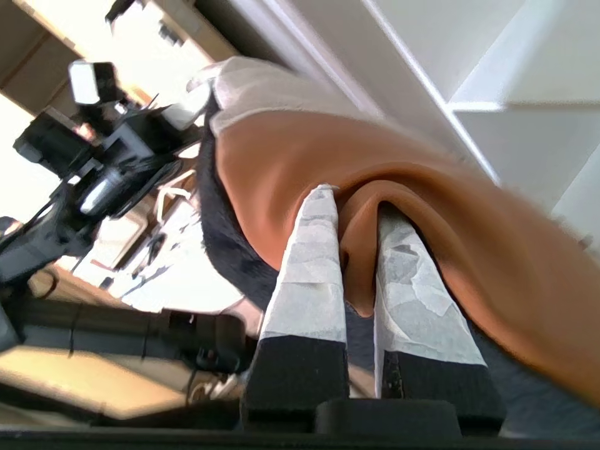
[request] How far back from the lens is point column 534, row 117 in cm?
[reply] 84.9
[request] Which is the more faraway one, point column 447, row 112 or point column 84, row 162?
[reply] point column 447, row 112
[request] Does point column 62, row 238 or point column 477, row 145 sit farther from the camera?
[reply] point column 477, row 145
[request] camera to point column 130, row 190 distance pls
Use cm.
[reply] 46.2
